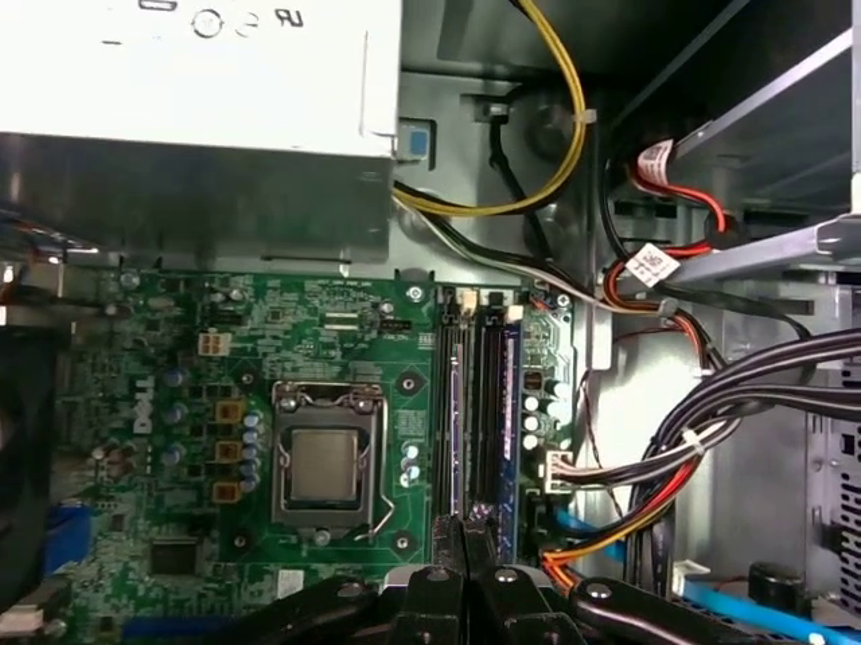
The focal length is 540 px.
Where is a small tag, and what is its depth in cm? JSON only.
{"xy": [650, 265], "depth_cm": 19.2}
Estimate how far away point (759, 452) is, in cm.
28.7
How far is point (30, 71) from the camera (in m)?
0.108
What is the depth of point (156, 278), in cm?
24.6
